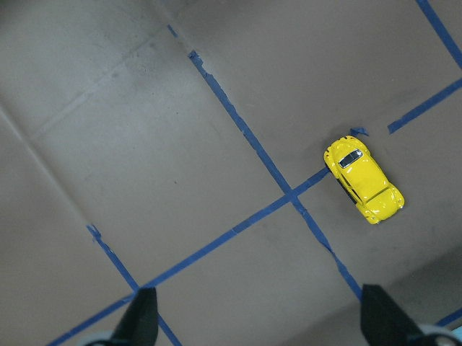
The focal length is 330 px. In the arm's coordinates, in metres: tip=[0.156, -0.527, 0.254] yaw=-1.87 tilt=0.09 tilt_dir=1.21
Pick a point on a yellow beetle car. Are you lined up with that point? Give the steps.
Yellow beetle car: pixel (376, 197)
Spot straight below the gripper: (262, 201)
Offset right in the picture ~ 0.126 m
Offset up in the picture ~ 0.011 m
Picture right, in the arm's axes = (cos(yaw), sin(yaw)) = (cos(-1.87), sin(-1.87)) = (-0.295, -0.956)
Picture up, in the arm's axes = (-sin(yaw), cos(yaw)) = (0.956, -0.295)
Move = offset right * picture right + offset up * picture up = 0.126 * (-0.295, -0.956) + 0.011 * (0.956, -0.295) = (-0.027, -0.124) m
New position = tip + move = (0.156, -0.527) + (-0.027, -0.124) = (0.129, -0.651) m
Length of the move = sqrt((-0.027)**2 + (-0.124)**2) = 0.127 m
Lined up (within 0.02 m)? 0.127 >= 0.02, so no
